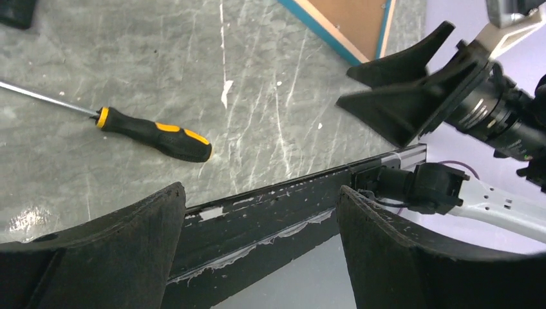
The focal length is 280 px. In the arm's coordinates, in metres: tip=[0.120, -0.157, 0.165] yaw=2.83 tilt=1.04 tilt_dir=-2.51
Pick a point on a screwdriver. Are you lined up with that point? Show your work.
Screwdriver: at (173, 140)
Spot straight below the gripper: (146, 160)
Error right in the image ≈ 0.013 m
Error up in the image ≈ 0.020 m
Image right, in the arm's axes = (cos(yaw), sin(yaw)) = (cos(2.83), sin(2.83)) = (-0.952, 0.307)
Image up, in the arm's axes = (-sin(yaw), cos(yaw)) = (-0.307, -0.952)
Move = error right · image right + error up · image up = 0.013 · (-0.952, 0.307) + 0.020 · (-0.307, -0.952) = (-0.019, -0.015) m
Goal = tip + move = (0.120, -0.157) + (-0.019, -0.015) = (0.101, -0.172) m
Distance to move = √((-0.019)² + (-0.015)²) = 0.024 m
Lined up (within 0.02 m)? 0.024 ≥ 0.02, so no
